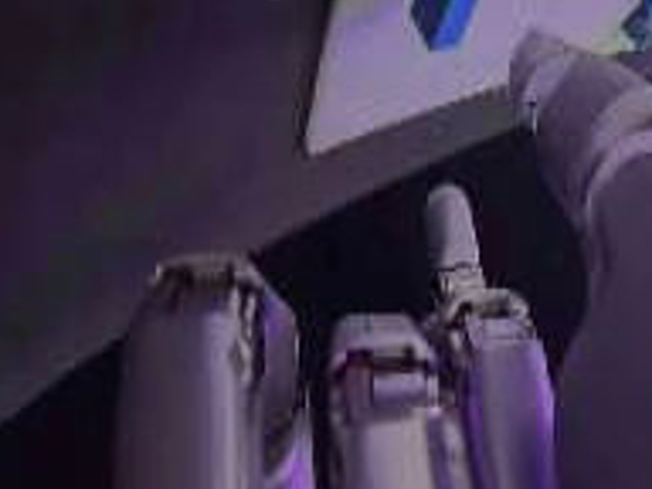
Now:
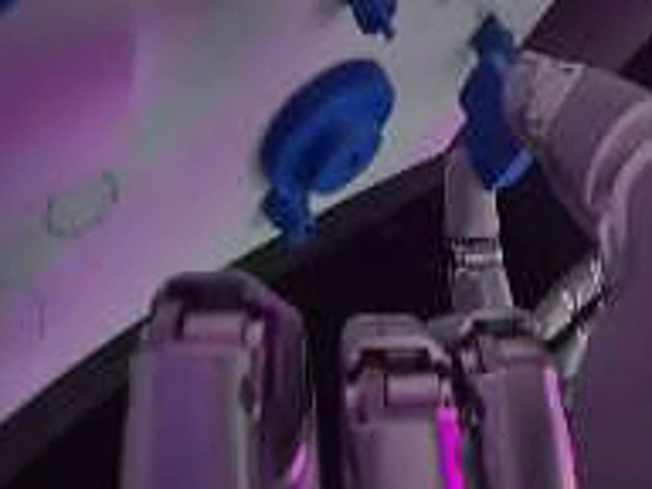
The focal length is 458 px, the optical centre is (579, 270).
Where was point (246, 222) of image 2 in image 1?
[600, 37]
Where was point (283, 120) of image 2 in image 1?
out of view
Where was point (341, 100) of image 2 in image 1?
out of view
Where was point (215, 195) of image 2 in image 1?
[613, 2]
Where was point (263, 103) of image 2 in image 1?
out of view
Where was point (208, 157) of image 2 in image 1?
out of view
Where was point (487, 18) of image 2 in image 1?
out of view
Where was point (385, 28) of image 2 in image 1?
out of view
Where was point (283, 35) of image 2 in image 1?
out of view
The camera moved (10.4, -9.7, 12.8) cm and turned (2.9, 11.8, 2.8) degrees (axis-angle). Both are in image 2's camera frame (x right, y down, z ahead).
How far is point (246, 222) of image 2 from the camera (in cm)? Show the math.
In image 1: (600, 37)
Lens distortion: too large to triangulate
Depth by eye ~ 18.3 cm
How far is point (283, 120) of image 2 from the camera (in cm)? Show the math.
In image 1: out of view, so can't triangulate
Depth by eye ~ 14.8 cm
